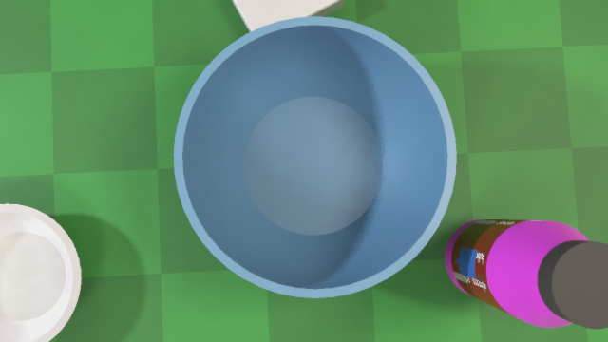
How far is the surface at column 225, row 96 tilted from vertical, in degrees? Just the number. 20
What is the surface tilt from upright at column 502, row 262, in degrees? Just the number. 18
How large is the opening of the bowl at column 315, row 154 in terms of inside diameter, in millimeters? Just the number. 122
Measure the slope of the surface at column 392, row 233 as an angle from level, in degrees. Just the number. 66
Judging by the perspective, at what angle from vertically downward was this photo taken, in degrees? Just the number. 4
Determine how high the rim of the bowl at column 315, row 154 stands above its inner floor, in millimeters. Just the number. 58
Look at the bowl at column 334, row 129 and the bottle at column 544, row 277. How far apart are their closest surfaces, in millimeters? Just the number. 22
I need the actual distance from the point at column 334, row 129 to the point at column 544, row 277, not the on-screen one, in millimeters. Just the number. 151
